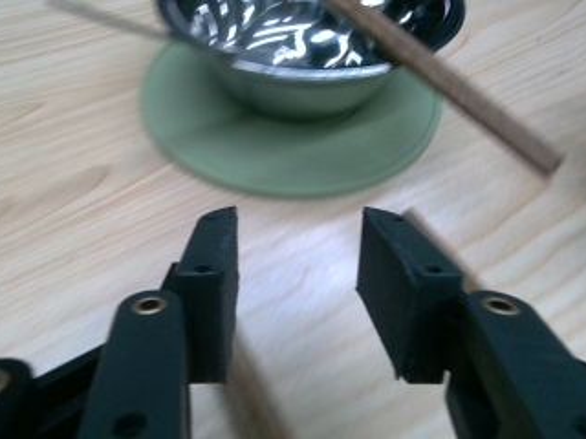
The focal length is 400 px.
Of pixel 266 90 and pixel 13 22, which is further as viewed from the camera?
pixel 13 22

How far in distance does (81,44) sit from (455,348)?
0.862 ft

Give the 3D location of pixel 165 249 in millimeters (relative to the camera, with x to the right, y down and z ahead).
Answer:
(-51, 12, 157)

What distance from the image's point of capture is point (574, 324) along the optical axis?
0.15m

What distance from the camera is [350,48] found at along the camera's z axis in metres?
0.22

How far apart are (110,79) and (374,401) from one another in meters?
0.21

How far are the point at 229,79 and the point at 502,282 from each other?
13.7 centimetres

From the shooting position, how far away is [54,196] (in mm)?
168

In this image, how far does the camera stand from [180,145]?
0.18m

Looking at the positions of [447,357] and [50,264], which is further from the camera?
[50,264]

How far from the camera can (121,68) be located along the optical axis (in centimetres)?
22.4

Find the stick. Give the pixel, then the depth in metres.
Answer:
(445,83), 0.141 metres

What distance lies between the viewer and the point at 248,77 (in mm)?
157

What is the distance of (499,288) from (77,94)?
0.22 meters

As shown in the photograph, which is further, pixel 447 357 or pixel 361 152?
pixel 361 152

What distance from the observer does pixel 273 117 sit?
0.19m

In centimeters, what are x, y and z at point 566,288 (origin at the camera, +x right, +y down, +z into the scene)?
(10.4, 2.6, 16.0)

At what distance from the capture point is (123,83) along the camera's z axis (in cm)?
21.6
